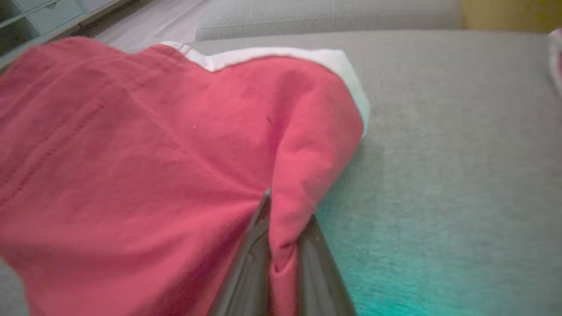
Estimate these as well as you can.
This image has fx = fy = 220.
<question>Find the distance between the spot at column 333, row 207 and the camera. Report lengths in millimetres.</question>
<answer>Estimated at 106 millimetres.</answer>
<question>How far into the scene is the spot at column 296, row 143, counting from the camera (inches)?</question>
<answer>That's 3.3 inches.</answer>
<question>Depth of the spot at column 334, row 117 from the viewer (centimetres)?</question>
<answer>8.9 centimetres from the camera.</answer>
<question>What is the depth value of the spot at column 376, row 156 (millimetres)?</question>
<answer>About 119 millimetres from the camera.</answer>
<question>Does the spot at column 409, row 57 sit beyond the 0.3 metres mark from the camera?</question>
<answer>No.</answer>
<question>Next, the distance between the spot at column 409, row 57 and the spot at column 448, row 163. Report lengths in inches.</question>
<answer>4.7 inches</answer>
